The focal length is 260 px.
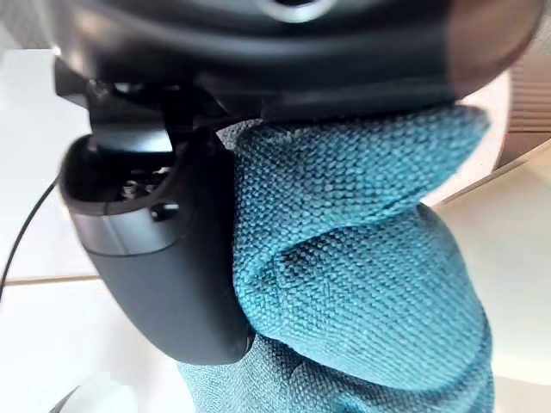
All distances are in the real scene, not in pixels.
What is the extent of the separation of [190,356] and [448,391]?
0.068 m

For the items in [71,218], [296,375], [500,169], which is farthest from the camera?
[500,169]

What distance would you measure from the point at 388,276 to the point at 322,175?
0.089 ft

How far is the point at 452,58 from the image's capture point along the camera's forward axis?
4.6cm

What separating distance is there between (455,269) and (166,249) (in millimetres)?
67

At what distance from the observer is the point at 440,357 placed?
0.062 meters

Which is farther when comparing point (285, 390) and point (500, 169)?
point (500, 169)

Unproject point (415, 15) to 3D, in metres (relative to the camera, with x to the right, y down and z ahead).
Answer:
(0.021, -0.031, 0.040)

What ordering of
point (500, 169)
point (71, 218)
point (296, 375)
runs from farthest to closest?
point (500, 169) → point (296, 375) → point (71, 218)

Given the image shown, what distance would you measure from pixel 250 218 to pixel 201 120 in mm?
26

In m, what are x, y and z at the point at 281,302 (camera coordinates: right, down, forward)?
(0.000, 0.021, 0.060)

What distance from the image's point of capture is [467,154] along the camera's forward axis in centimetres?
5.2

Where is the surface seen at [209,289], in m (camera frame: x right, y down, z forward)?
(-0.017, 0.018, 0.060)

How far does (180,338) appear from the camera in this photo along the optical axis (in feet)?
0.217

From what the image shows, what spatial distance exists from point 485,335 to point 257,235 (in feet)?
0.226

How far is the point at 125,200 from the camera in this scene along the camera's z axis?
5.0 centimetres

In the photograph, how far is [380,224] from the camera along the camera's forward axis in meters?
0.058

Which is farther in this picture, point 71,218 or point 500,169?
point 500,169

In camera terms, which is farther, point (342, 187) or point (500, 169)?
point (500, 169)

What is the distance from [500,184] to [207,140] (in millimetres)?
331

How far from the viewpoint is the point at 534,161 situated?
0.244 m

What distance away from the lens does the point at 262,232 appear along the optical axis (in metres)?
0.059

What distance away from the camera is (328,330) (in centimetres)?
6.0
